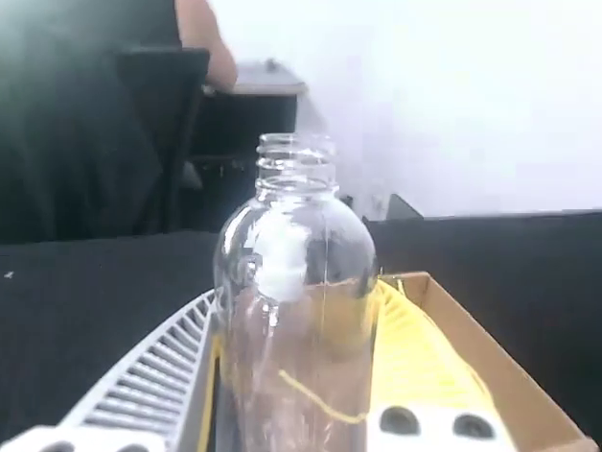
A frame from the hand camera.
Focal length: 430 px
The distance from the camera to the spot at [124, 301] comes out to 36 centimeters.
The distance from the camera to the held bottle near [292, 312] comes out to 10 centimeters.
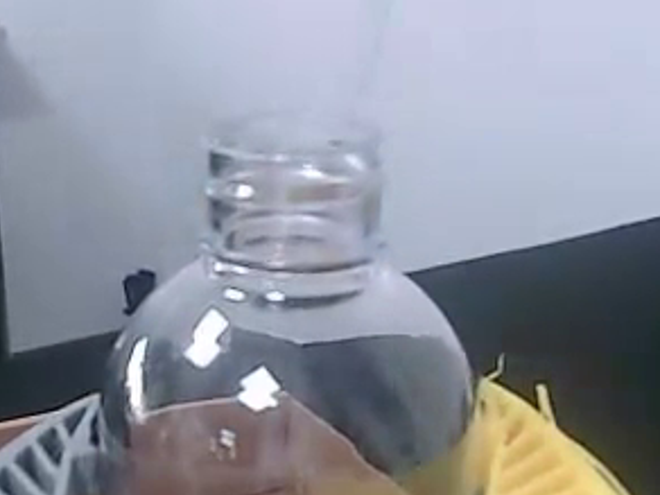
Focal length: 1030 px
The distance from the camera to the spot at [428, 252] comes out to 112 centimeters.
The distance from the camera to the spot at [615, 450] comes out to 45 centimeters.
